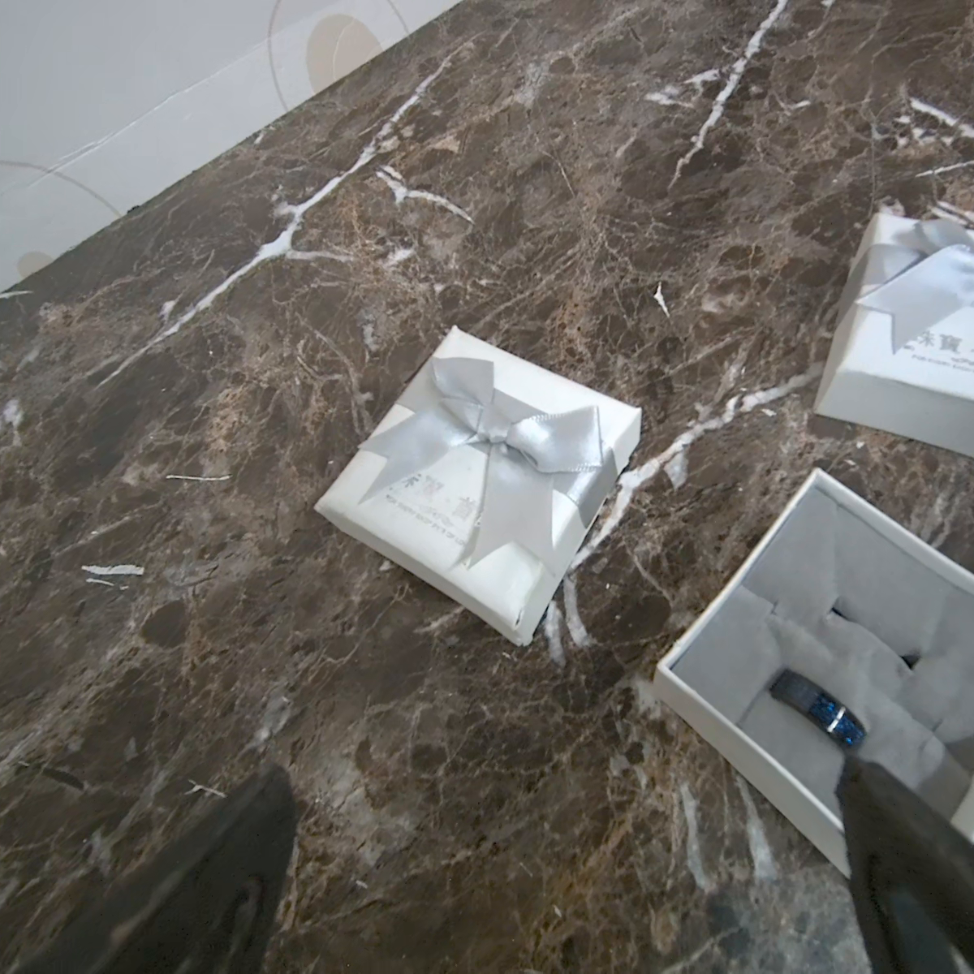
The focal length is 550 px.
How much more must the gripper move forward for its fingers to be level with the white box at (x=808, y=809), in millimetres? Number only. 24
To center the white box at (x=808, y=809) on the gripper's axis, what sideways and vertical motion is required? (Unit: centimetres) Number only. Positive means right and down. +6.0, +4.0
